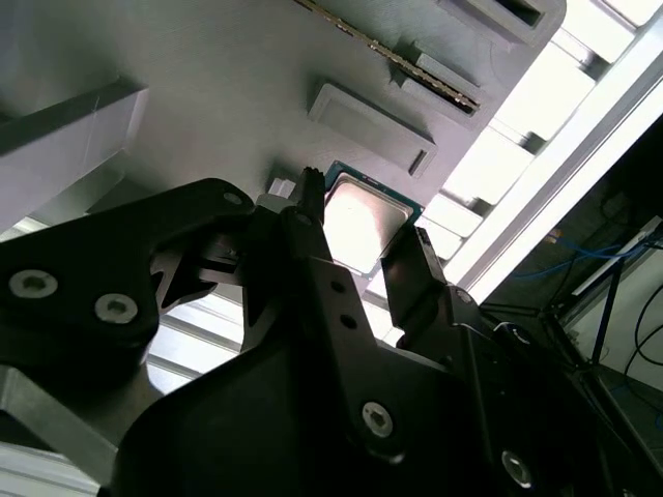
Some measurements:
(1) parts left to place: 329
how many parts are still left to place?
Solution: 329 parts
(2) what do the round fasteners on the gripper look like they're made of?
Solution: silvery metal, probably steel
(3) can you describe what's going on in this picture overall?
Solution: a black robotic gripper is reaching over a grey fixture, with its fingers around a square, shiny part that looks like a computer processor. a thin circuit board stands on edge in a slot nearby. bright white slatted surfaces and a metal rail surround the fixture, with some cables in the dark area on the right.
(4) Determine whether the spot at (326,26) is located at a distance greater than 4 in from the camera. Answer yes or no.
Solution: yes
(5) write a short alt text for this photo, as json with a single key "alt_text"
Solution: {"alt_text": "black robot gripper around a shiny square processor beside a grey fixture with a circuit board in a slot"}
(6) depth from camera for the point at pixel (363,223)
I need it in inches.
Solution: 5.9 in
